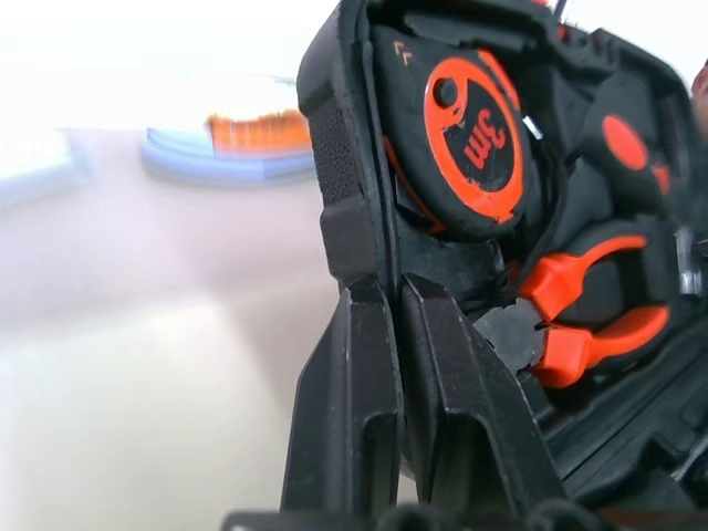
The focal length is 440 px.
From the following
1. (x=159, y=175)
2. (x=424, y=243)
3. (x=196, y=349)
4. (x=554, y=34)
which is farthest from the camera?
(x=159, y=175)

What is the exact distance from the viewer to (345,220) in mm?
101

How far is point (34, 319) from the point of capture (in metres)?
0.195

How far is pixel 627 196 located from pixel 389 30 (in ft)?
0.390

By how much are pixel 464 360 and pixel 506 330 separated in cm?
6.4

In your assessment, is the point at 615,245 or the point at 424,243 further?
the point at 615,245

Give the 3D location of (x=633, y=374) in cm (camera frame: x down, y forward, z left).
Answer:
(3.8, 15.2, -9.8)

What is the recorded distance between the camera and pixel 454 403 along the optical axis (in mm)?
61

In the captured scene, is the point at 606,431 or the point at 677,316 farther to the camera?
the point at 677,316

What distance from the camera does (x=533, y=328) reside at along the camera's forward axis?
0.130m

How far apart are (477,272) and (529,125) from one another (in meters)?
0.057

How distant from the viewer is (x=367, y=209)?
95 mm

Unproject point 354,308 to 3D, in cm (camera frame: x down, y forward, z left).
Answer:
(0.7, 7.8, 0.0)

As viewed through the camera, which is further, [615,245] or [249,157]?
[249,157]

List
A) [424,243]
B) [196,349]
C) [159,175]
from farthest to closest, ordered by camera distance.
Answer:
[159,175]
[196,349]
[424,243]

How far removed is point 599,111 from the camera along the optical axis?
167 mm

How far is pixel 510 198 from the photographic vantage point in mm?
124

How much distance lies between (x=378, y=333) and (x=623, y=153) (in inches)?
5.88

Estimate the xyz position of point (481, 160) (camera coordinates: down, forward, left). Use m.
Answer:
(-0.029, 0.118, -0.035)

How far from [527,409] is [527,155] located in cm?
9.3

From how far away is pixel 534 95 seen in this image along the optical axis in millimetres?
152

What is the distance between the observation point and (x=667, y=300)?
167 mm

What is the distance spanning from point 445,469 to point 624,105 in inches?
7.20
